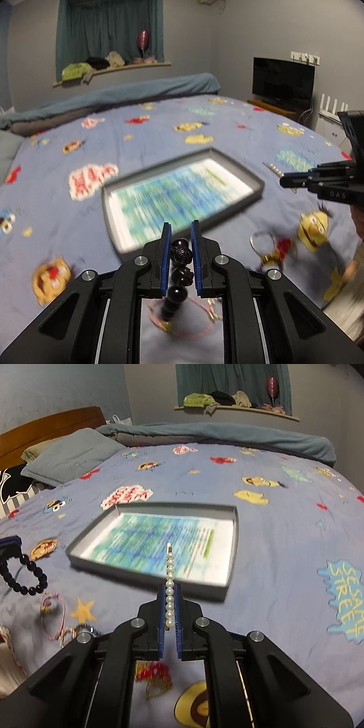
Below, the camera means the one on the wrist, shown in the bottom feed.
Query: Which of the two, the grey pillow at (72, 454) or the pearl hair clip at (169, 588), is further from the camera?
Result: the grey pillow
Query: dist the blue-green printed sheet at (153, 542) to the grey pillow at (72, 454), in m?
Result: approx. 0.937 m
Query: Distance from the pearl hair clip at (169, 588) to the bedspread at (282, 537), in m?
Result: approx. 0.272 m
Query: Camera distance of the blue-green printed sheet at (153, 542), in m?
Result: approx. 0.320 m
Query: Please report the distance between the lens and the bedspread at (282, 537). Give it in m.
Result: approx. 0.292 m
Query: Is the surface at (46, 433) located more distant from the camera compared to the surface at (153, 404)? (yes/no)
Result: no
